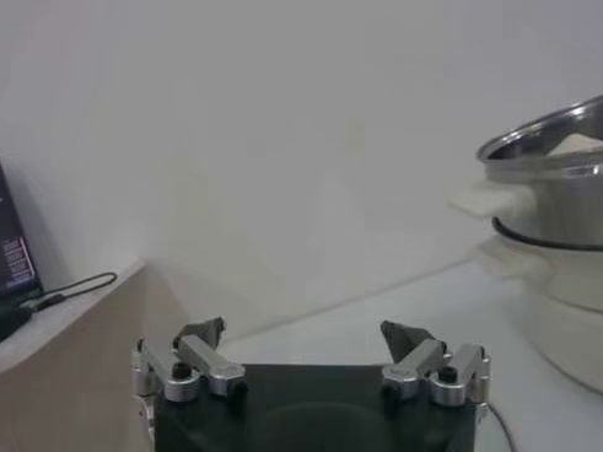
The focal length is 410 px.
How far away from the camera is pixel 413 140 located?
25.93 inches

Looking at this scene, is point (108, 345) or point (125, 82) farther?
point (108, 345)

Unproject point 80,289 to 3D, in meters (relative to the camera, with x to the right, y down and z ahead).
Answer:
(-0.335, 0.095, 0.596)

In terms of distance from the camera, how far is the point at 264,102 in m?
0.659

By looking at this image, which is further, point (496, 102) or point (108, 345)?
point (108, 345)

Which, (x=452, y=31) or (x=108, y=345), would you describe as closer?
(x=452, y=31)

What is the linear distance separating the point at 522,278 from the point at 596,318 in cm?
6.0

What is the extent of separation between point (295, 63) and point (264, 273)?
0.356m

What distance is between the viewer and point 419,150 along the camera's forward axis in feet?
2.170

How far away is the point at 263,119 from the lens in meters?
0.665

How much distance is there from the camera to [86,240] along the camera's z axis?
2.388ft

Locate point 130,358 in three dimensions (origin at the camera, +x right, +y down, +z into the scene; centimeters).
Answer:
(-33.3, 25.7, 77.1)

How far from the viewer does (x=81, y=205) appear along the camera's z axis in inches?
28.14

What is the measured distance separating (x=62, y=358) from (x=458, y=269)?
76.4 cm

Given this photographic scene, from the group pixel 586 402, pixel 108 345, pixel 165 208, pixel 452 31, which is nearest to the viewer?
pixel 586 402

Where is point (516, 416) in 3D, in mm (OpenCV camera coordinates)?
(194, 172, 367)

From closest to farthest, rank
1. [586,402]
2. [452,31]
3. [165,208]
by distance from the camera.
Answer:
[586,402], [452,31], [165,208]

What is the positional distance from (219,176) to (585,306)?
537mm

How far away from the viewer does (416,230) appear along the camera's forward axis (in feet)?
2.261

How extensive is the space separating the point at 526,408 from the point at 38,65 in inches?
33.09

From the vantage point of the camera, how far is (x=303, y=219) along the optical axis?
0.696 m

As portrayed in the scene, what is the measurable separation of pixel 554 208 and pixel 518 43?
0.425m

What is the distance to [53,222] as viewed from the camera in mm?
724
